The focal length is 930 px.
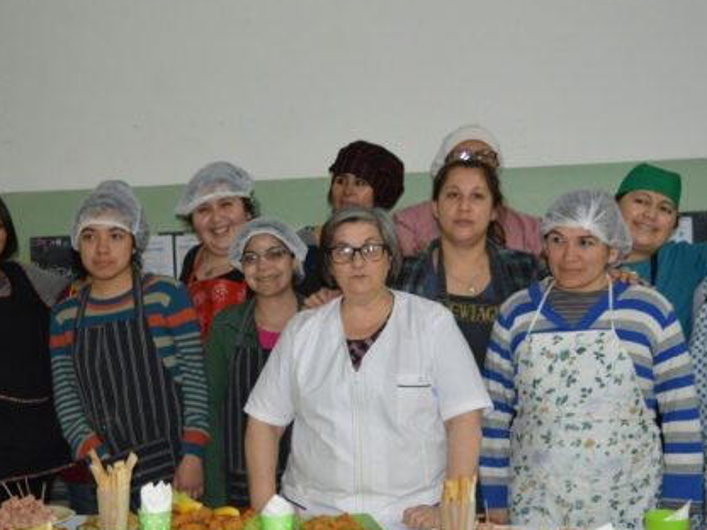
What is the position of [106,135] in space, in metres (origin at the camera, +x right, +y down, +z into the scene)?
(-1.50, -0.78, 5.66)

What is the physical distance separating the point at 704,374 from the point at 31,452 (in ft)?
8.74

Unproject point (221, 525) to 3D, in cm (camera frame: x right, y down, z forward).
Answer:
(-41, 82, 290)

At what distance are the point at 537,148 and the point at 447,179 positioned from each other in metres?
1.85

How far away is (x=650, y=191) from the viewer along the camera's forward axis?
3.67 m

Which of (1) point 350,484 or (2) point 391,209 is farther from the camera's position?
(2) point 391,209

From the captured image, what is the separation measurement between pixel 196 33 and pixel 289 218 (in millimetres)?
1227

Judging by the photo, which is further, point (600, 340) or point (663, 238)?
point (663, 238)

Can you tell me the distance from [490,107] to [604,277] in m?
2.22

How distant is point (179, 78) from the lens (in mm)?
5548

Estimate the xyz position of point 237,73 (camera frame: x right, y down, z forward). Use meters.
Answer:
(-0.68, -1.11, 5.48)

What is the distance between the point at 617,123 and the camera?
5047mm

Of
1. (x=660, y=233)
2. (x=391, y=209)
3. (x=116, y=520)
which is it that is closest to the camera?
(x=116, y=520)

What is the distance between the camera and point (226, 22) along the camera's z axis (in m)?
5.49

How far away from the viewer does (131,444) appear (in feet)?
11.7

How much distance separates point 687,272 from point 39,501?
259cm

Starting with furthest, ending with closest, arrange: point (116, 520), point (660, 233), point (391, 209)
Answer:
point (391, 209), point (660, 233), point (116, 520)

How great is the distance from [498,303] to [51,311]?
6.22 ft

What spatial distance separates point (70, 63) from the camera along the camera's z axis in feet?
18.7

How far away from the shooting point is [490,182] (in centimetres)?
346

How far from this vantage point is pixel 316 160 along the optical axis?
540 centimetres

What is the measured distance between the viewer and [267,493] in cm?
316

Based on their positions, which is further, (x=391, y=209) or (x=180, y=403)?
(x=391, y=209)
